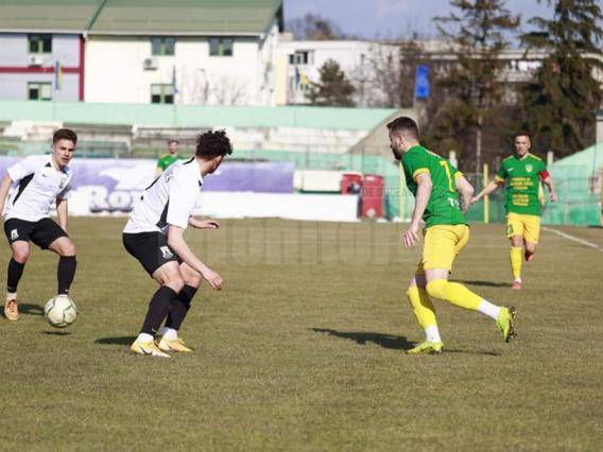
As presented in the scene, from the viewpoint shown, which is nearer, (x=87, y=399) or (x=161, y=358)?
(x=87, y=399)

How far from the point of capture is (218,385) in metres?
8.38

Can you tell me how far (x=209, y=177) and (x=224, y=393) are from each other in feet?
111

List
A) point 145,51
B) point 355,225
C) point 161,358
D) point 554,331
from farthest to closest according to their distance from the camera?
point 145,51
point 355,225
point 554,331
point 161,358

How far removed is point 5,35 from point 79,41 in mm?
4349

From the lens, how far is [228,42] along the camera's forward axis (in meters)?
73.9

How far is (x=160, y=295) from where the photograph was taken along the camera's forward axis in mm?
9754

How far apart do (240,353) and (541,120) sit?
65.8m

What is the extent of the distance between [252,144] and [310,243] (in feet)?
104

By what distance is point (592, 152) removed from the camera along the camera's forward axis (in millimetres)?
51583

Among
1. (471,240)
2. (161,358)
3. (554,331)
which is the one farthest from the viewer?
(471,240)

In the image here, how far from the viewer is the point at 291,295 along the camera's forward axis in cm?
1599

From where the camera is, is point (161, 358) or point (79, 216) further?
point (79, 216)

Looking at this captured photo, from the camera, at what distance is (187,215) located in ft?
30.3

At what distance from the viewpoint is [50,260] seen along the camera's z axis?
71.6 ft

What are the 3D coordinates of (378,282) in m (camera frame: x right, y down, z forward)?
(1.16, 0.85, 18.53)

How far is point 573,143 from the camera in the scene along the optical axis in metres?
74.8

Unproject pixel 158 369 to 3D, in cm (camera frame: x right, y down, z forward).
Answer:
(-105, 106, 906)

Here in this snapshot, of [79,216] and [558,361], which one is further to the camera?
[79,216]

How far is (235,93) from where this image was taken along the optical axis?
7364 centimetres

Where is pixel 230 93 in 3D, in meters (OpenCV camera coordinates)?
(-4.22, -7.90, 73.64)

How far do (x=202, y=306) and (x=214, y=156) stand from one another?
17.8ft

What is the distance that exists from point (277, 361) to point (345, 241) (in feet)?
66.6
